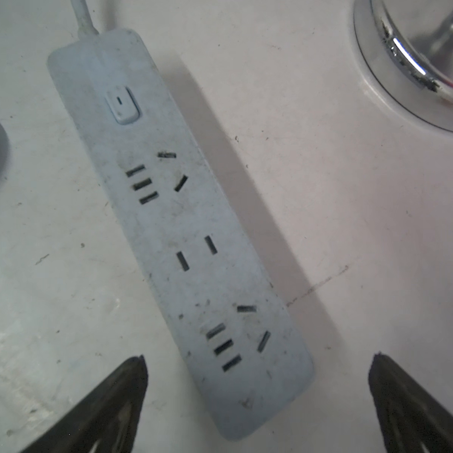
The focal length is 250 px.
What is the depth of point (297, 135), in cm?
15.9
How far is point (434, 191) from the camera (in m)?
0.17
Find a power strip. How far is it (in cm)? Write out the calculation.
Pixel: (239, 342)
Endpoints: (89, 37), (274, 413)
Size in the image = √((274 - 89)² + (413 - 37)²) = 419 px
True size ≈ 16.5 cm
Distance = focal length × true size / size in the image = 250 × 16.5 / 419 = 9.8 cm
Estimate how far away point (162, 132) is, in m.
0.11
